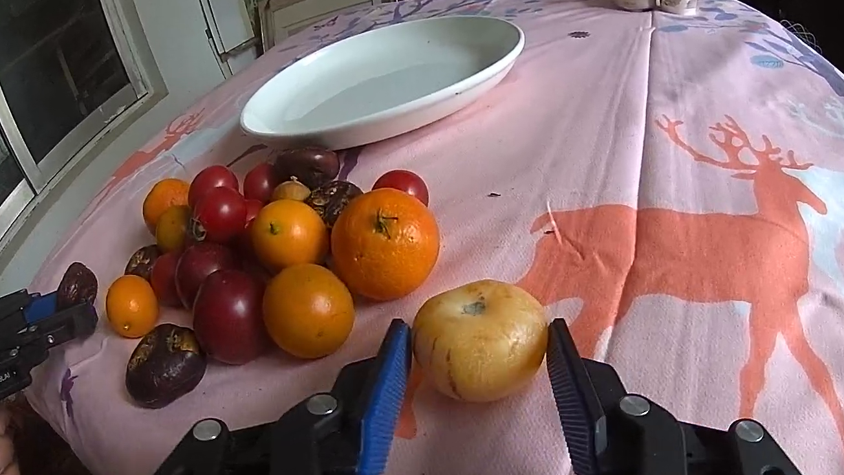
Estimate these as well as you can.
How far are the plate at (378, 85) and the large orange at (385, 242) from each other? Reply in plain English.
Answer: Taking depth into account, the plate at (378, 85) and the large orange at (385, 242) are 26.1 cm apart.
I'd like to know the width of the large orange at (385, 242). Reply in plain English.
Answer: The width across the large orange at (385, 242) works out to 4.3 cm.
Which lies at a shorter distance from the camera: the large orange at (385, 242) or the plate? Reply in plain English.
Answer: The large orange at (385, 242) and the plate differ in depth, and the closer of them is the large orange.
